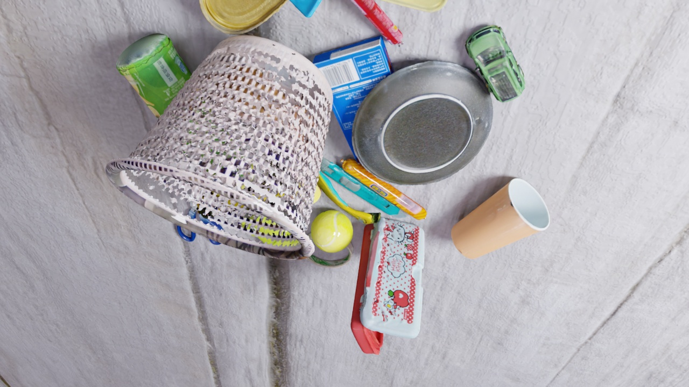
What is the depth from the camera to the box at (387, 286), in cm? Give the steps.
Edge pixels: (393, 219), (375, 354)
Actual span parallel to the image plane: about 19.7 cm
Apparent span = sqrt((393 - 375)^2 + (354 - 219)^2) = 136 px
Focal length: about 490 px
Distance = focal length * actual span / apparent span = 490 * 19.7 / 136 = 71.0 cm
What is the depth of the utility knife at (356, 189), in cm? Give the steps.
Edge pixels: (321, 163), (399, 212)
Actual span parallel to the image plane: about 13.6 cm
Apparent span = sqrt((399 - 321)^2 + (212 - 163)^2) = 92 px
Distance = focal length * actual span / apparent span = 490 * 13.6 / 92 = 72.4 cm
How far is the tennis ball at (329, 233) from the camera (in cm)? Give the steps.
Edge pixels: (332, 209), (332, 253)
Actual span parallel to the image plane: about 6.7 cm
Apparent span = 253 - 209 = 44 px
Distance = focal length * actual span / apparent span = 490 * 6.7 / 44 = 74.6 cm
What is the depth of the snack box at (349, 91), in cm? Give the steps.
Edge pixels: (313, 57), (354, 155)
Actual span parallel to the image plane: about 13.1 cm
Apparent span = sqrt((354 - 313)^2 + (155 - 57)^2) = 106 px
Distance = focal length * actual span / apparent span = 490 * 13.1 / 106 = 60.6 cm
